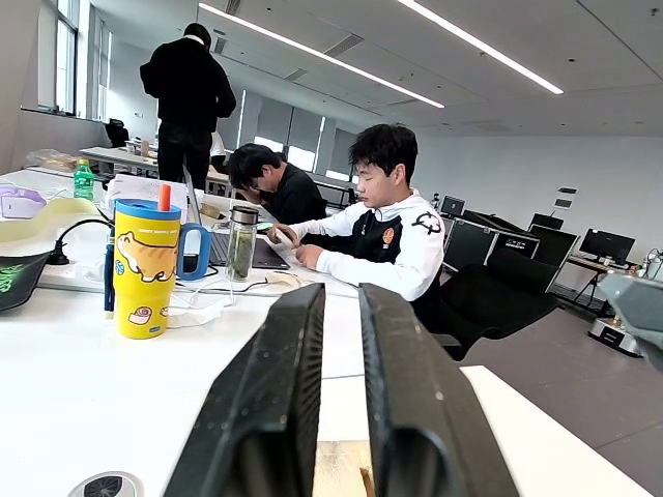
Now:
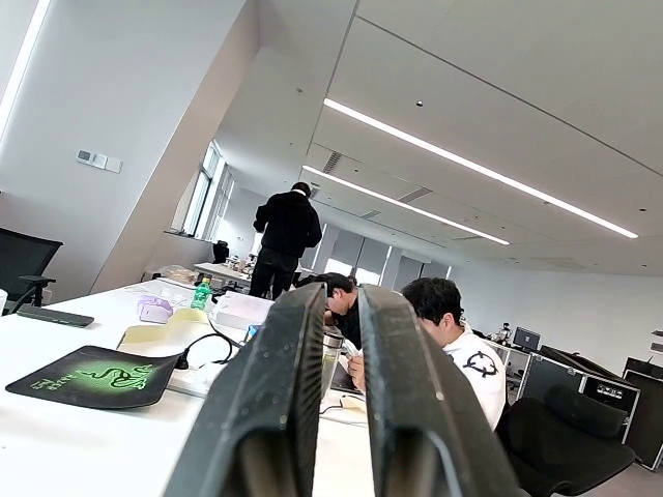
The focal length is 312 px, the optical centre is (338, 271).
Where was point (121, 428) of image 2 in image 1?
out of view
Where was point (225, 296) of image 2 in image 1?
[115, 181]
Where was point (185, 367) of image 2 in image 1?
[65, 262]
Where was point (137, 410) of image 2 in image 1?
[2, 315]
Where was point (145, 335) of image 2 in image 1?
[11, 233]
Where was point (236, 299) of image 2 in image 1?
[131, 183]
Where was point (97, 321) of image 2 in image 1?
out of view
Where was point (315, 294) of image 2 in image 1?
on the gripper
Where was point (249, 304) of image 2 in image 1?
[148, 189]
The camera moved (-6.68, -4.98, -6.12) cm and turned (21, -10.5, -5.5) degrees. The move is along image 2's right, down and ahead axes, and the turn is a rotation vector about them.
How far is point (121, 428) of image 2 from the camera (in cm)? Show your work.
Same point in image 1: out of view, so can't triangulate
Depth by eye ≈ 50.6 cm
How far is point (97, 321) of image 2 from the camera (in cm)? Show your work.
Same point in image 1: out of view, so can't triangulate
Depth by eye ≈ 92.1 cm
